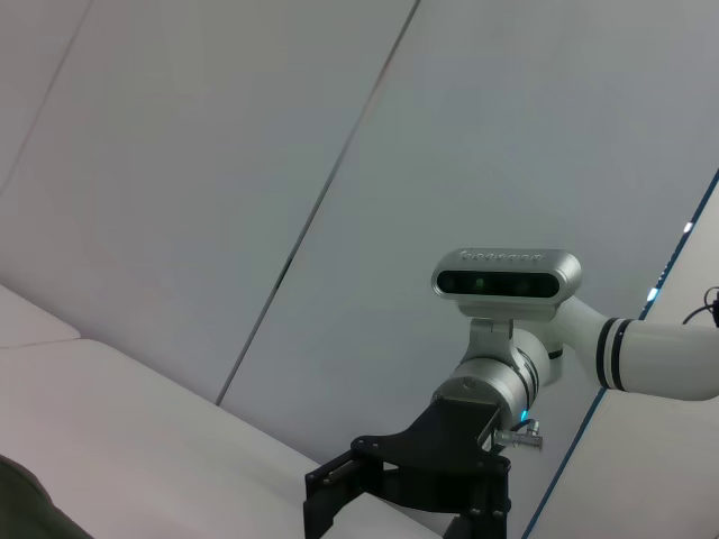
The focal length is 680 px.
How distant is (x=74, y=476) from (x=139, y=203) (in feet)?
1.394

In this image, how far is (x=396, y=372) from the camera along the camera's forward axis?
82.3cm

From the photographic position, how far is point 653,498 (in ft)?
2.685

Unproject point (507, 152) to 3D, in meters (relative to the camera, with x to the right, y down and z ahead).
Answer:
(0.180, -0.142, 0.798)

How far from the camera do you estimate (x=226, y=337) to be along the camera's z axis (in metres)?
0.859

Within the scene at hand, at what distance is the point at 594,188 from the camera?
78.1cm

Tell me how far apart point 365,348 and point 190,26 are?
461mm

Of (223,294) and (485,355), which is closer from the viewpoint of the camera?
(485,355)

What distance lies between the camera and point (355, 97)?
32.82 inches

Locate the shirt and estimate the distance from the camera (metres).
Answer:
(23, 509), 0.438 metres

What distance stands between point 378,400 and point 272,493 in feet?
0.635

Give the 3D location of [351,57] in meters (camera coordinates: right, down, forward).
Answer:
(-0.001, -0.263, 0.835)

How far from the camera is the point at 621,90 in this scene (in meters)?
0.776

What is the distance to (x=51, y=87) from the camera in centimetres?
89.6

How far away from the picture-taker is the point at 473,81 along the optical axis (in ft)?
2.639

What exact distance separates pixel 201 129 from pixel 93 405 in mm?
370

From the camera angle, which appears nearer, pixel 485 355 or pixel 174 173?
pixel 485 355
